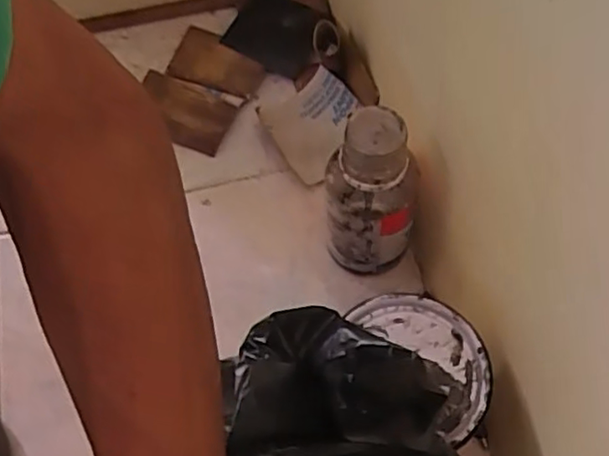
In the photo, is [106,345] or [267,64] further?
[267,64]

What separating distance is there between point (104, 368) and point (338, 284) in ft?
1.135

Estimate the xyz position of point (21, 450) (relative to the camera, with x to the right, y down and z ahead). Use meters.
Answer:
(-0.228, 0.180, 0.513)

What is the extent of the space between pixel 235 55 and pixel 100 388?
1.660ft

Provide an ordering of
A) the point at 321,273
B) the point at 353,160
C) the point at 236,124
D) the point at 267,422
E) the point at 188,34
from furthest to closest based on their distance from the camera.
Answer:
the point at 188,34 > the point at 236,124 > the point at 321,273 > the point at 353,160 > the point at 267,422

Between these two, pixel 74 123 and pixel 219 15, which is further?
pixel 219 15

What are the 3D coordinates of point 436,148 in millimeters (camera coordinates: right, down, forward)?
(106, -63, 504)

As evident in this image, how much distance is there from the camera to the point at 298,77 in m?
0.684

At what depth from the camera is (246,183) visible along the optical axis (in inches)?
24.88

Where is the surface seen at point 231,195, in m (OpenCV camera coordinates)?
(-0.071, -0.032, 0.629)

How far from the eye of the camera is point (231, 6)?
2.404 ft

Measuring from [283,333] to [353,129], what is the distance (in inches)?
6.01

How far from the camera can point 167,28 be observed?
0.744 meters

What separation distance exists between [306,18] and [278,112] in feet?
0.343

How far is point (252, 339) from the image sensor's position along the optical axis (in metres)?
0.395

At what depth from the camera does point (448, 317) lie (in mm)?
414

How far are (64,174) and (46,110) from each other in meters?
0.024

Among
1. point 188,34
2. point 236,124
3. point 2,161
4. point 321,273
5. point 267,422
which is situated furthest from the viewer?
point 188,34

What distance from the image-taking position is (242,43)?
0.697 metres

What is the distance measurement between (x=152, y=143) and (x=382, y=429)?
0.200 meters

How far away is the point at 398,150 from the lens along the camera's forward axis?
0.436 m

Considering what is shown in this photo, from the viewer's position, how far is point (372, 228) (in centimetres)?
48.5

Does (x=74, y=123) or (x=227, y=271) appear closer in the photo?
(x=74, y=123)
